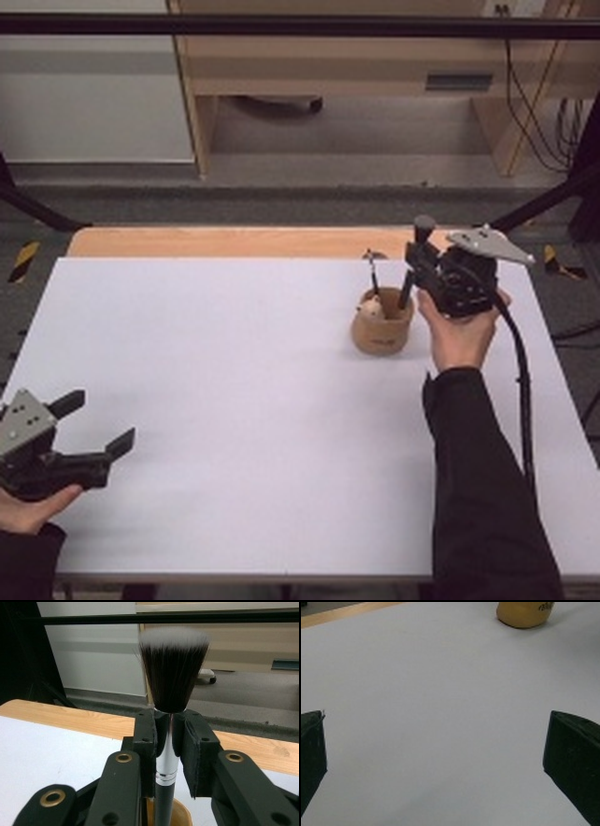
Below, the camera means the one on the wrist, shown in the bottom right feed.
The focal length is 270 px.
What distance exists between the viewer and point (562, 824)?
19.4 centimetres

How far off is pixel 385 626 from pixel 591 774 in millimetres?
369

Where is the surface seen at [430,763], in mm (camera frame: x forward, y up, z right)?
(217, -40, -16)

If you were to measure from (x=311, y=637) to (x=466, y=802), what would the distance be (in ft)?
1.02

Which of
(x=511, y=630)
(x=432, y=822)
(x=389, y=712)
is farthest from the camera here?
(x=511, y=630)

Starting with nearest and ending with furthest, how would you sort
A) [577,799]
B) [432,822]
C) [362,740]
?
[577,799] < [432,822] < [362,740]

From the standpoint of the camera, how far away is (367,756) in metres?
0.21

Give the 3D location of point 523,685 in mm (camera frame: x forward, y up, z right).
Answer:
(311, 32, 80)

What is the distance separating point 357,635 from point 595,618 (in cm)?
38.6

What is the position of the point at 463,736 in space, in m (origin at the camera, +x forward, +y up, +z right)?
(0.243, -0.020, 0.011)

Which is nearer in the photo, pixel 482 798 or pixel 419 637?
pixel 482 798

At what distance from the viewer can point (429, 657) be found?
337 mm

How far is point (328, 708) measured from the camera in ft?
0.82

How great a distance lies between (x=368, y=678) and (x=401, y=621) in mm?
156

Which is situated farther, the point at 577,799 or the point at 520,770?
the point at 520,770

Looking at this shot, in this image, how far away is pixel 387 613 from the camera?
430 mm

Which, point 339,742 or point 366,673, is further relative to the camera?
point 366,673

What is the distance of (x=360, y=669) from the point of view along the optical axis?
11.95 inches

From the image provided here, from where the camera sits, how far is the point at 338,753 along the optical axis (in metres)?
0.21

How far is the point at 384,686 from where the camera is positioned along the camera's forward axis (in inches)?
11.21

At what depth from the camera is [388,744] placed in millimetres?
225

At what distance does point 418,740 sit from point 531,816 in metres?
0.10

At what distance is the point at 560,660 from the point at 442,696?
0.17 metres
